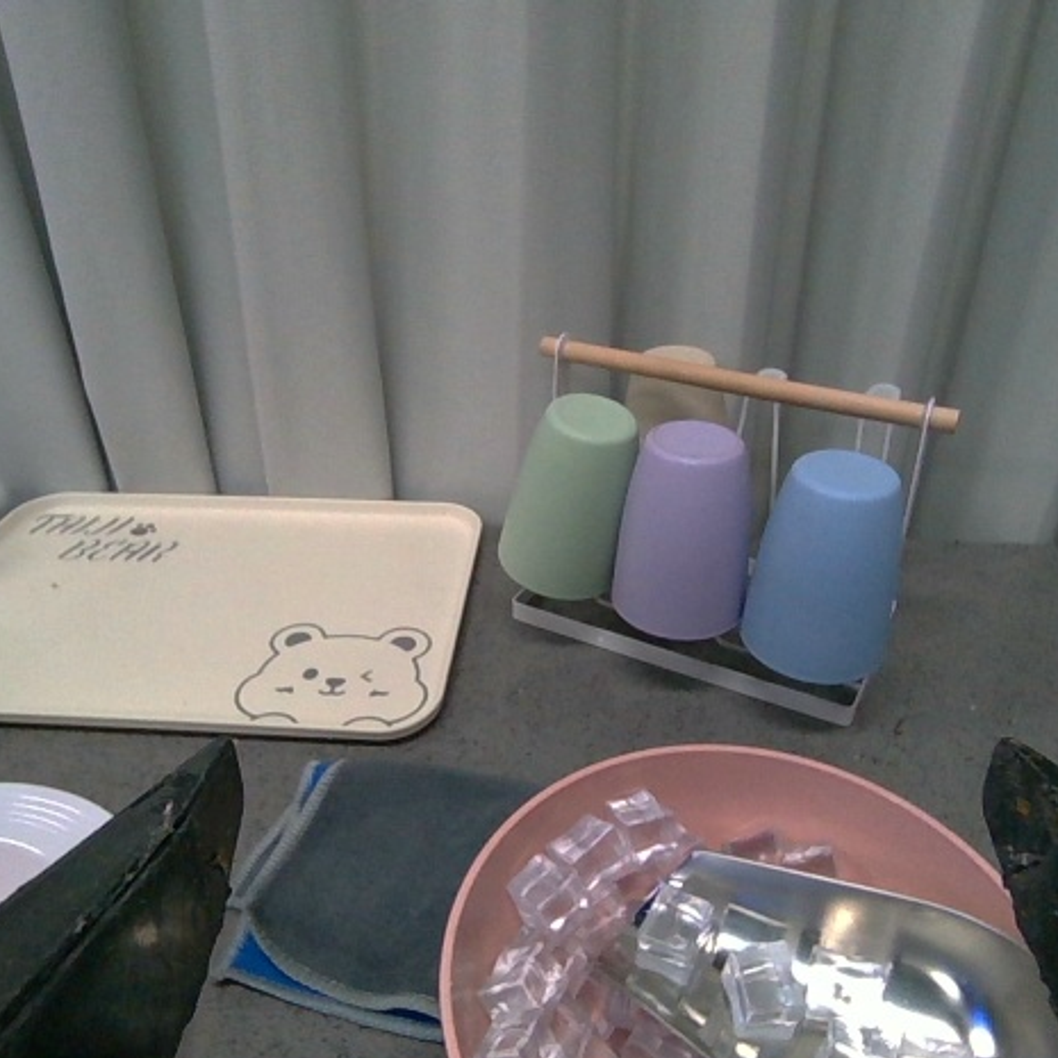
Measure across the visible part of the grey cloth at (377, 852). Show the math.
Physical size ≈ 12.8 cm
Edge pixels: (318, 1010), (412, 763)
Apparent size = √((412 − 318)² + (1010 − 763)²) = 264 px
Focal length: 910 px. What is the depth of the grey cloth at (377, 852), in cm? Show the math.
Depth = focal length × physical size ÷ apparent size = 910 × 12.8 ÷ 264 = 44.1 cm
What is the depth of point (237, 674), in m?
0.569
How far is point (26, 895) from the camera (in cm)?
7.4
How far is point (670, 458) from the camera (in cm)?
47.4
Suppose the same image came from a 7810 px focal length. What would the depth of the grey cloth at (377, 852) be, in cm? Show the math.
Depth = focal length × physical size ÷ apparent size = 7810 × 12.8 ÷ 264 = 378.7 cm
